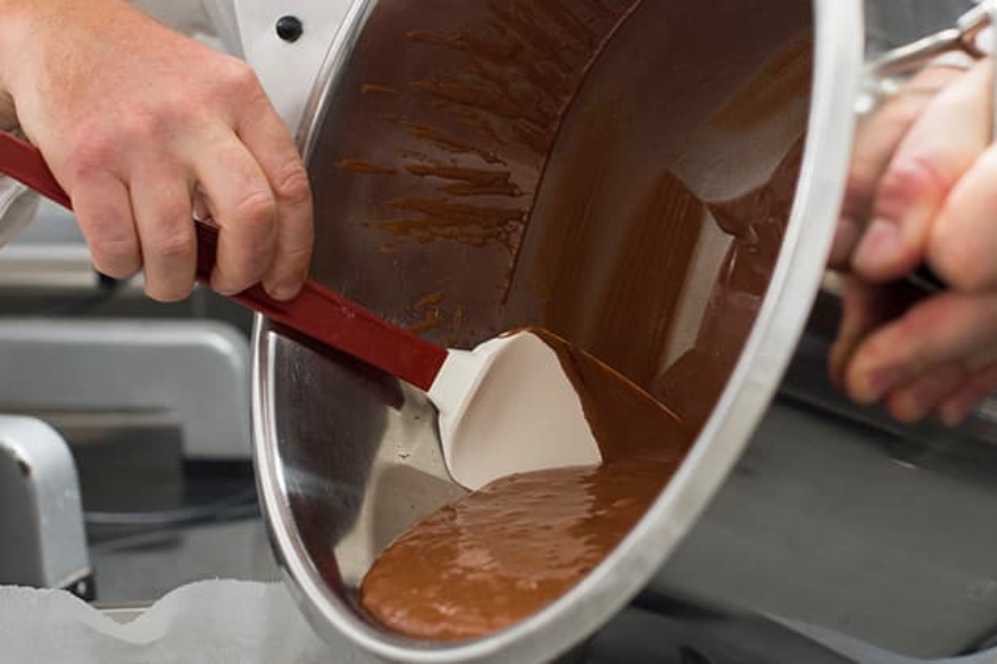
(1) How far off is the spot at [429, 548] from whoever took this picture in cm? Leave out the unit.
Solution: 73.6
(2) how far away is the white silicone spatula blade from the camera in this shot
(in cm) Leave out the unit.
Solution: 82.4
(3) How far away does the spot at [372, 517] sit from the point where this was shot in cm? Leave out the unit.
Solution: 79.9
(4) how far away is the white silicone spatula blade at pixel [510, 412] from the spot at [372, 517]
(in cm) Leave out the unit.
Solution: 7.6
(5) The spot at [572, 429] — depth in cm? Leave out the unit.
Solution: 82.1
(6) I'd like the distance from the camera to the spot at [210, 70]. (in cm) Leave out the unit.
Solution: 74.5
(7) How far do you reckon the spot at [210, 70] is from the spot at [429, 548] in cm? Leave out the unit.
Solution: 20.4
